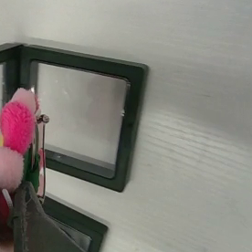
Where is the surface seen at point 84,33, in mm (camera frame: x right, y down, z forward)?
(-21, -47, 205)

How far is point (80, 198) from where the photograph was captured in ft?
0.79

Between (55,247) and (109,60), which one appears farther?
(109,60)

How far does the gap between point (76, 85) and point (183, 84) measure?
0.176 ft

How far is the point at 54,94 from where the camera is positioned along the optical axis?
21.7cm

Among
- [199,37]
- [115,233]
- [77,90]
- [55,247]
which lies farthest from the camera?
[115,233]

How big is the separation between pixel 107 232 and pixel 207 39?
123 millimetres

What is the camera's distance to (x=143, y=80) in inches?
7.84

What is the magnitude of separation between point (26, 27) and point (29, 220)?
145 mm

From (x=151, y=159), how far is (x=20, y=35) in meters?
0.10

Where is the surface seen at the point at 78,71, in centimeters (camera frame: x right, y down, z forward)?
(-2.5, -2.8, 20.8)

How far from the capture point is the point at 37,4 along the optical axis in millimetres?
208

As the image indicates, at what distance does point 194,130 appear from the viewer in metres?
0.20

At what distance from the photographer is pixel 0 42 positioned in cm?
22.4

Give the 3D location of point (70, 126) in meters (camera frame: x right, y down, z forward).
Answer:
(-0.031, 0.000, 0.220)

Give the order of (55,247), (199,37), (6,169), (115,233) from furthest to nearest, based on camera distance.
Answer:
(115,233)
(199,37)
(6,169)
(55,247)

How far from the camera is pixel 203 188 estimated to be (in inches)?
8.31

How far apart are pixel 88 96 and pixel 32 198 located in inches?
4.01

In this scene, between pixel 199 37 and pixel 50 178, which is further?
pixel 50 178

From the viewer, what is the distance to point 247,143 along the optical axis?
0.20 metres

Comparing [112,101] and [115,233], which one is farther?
[115,233]

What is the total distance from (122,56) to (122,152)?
0.164 feet

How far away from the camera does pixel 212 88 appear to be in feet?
0.64
